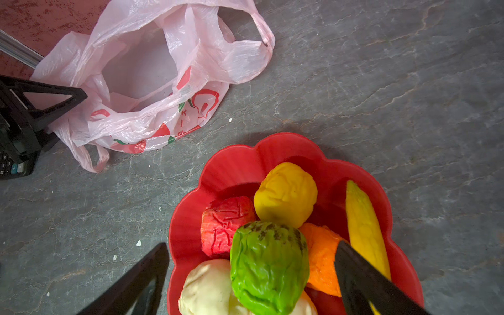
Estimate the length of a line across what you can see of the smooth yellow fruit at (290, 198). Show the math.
Actual size ≈ 5.9 cm
Edges: (261, 182), (312, 211)
Size in pixels = √((312 - 261)² + (211 - 182)²) = 59 px
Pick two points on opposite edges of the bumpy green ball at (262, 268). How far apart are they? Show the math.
Actual size ≈ 5.9 cm
Edges: (231, 268), (309, 268)
Size in pixels = 309 - 231 = 78 px
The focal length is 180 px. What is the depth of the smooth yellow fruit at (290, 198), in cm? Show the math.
Depth = focal length × actual size / size in pixels = 180 × 5.9 / 59 = 18.0 cm
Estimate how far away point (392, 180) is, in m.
0.216
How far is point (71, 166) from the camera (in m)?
0.384
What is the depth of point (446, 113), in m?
0.220
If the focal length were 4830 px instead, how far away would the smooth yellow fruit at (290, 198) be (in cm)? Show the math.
Depth = focal length × actual size / size in pixels = 4830 × 5.9 / 59 = 483.0 cm
